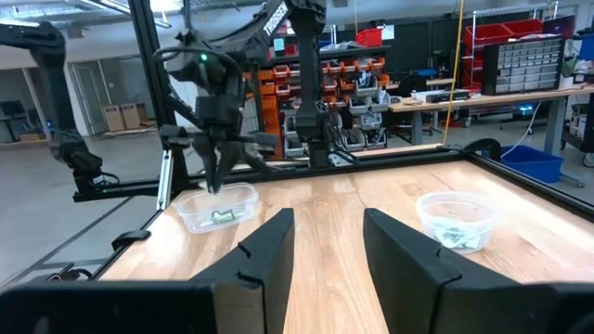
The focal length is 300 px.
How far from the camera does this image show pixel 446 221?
0.388m

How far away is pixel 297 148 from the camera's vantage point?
2.418 metres

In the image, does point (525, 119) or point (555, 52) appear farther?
point (525, 119)

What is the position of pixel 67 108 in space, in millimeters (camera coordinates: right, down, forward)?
(-555, -145, 714)

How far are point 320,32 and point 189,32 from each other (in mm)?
347

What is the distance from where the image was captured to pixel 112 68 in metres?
4.735

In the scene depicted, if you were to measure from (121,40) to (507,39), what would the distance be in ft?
17.483

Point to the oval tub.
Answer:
[216,206]

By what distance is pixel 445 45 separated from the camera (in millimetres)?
3641

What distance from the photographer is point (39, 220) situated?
2959 millimetres

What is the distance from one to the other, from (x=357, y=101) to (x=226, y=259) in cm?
220.6

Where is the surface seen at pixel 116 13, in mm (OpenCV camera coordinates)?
(-2763, -2355, 4512)

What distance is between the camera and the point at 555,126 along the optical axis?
8.180ft

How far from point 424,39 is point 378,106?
2125 mm

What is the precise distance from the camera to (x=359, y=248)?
0.431 m

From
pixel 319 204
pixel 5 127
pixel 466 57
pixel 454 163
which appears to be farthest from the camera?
pixel 5 127

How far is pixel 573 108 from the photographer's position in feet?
9.236

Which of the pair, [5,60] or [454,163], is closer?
[454,163]
